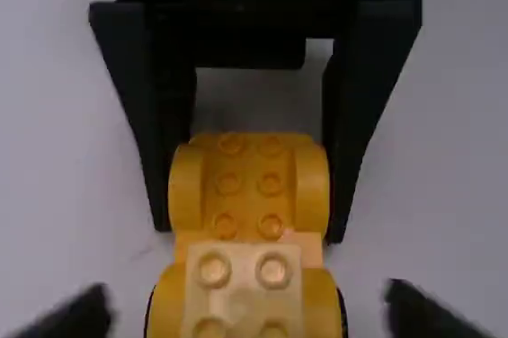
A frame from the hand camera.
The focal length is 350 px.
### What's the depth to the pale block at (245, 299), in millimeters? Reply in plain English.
In this image, the depth of the pale block at (245, 299) is roughly 99 mm.

